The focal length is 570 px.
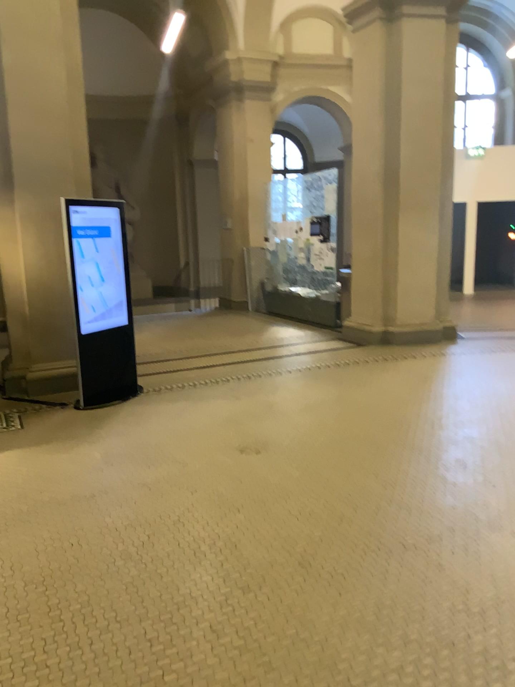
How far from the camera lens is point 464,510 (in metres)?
3.05

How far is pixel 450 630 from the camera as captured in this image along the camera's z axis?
2135mm

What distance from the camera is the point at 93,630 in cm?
218

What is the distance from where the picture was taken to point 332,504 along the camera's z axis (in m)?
3.12

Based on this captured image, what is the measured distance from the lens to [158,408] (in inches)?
195

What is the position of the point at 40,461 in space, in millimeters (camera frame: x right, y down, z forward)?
(-1464, 850, 3840)

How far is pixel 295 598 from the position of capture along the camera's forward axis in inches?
92.2

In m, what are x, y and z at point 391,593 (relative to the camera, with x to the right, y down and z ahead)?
(0.56, 1.07, 2.36)

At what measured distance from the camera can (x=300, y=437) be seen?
4156mm

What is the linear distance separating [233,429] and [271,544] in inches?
65.8

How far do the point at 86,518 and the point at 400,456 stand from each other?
2.01m

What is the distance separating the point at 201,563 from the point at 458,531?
1.28 metres

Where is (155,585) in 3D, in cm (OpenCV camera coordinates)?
(-44, 108, 246)

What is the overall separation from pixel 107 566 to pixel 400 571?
1.32 m

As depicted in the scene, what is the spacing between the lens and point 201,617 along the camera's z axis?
2.25m

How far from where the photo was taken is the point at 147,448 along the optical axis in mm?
4039
